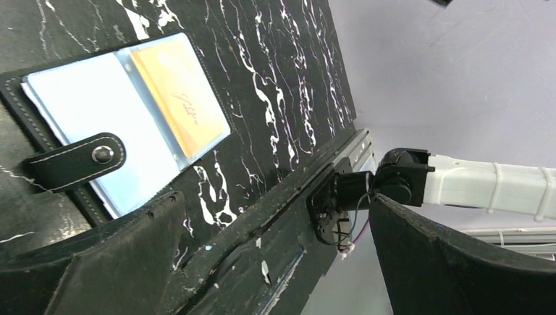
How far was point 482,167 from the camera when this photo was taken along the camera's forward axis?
40.4 centimetres

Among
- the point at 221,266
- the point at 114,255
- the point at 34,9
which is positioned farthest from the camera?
the point at 221,266

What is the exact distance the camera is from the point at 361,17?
26.47 inches

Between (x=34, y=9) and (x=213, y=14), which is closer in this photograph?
(x=34, y=9)

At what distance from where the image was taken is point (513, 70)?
58.8 centimetres

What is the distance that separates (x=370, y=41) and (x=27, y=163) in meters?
0.665

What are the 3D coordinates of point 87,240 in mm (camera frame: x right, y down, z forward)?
(-53, 23, 86)

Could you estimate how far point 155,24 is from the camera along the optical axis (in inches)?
10.05

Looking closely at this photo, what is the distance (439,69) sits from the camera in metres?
0.641

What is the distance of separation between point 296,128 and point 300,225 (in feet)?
0.444

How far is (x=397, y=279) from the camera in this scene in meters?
0.113

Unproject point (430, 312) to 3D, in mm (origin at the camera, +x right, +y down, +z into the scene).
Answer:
(45, 45, 89)

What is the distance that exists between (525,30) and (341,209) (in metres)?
0.471

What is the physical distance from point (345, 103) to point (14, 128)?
22.87 inches

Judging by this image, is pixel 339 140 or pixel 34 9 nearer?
pixel 34 9

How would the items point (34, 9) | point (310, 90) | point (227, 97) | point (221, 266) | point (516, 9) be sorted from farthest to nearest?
point (516, 9), point (310, 90), point (227, 97), point (221, 266), point (34, 9)

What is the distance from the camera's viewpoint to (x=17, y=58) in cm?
17.0

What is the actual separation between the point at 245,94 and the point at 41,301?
30.6 centimetres

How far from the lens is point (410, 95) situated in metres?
0.684

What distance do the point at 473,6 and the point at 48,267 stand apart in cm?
73.0

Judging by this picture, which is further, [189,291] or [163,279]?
[189,291]

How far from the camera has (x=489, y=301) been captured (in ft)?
0.211

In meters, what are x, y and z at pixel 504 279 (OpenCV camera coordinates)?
(0.045, 0.024, 0.060)
